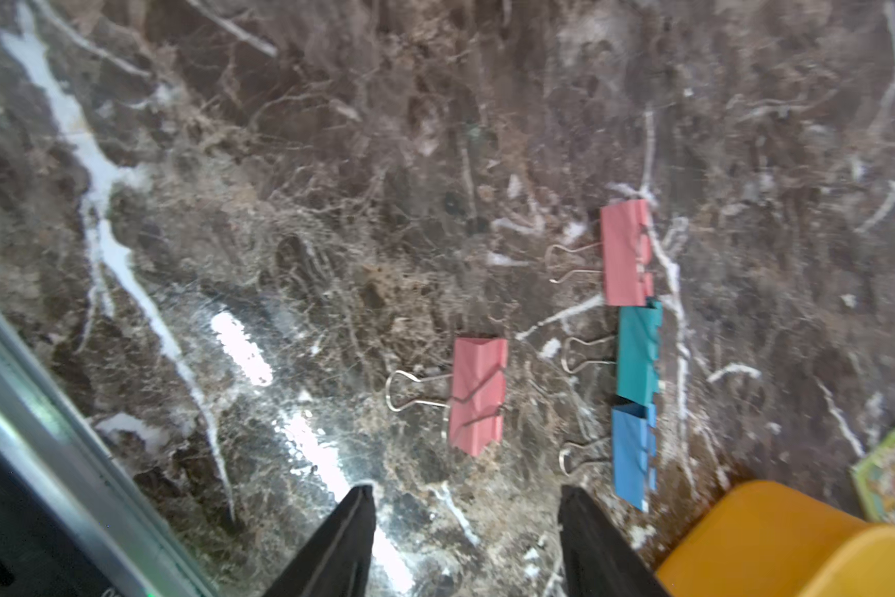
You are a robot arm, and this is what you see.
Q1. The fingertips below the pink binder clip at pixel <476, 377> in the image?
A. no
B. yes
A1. B

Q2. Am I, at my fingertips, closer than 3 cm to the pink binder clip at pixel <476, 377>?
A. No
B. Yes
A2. A

